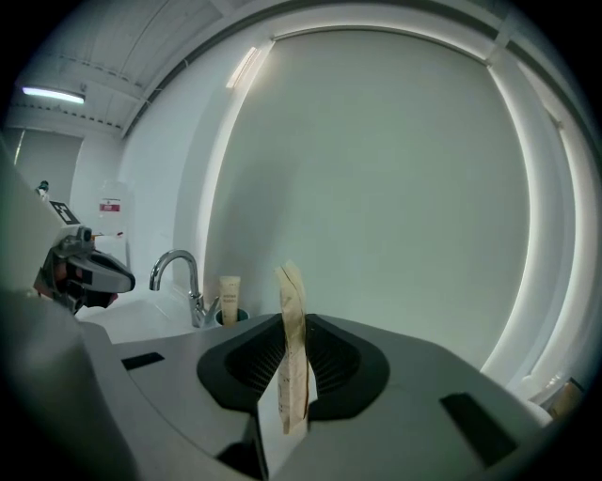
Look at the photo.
Between the cream tube near [229, 295] and the spot at [244, 176], the distance is 0.44 metres.
Between the spot at [179, 181] and the tan paper sleeve near [293, 348], the distance is 0.66 metres.
Seen from the camera, the spot at [232, 224] lies at a depth of 0.53 metres.
As for the cream tube near [229, 295] and the tan paper sleeve near [293, 348], the farther away is the cream tube.
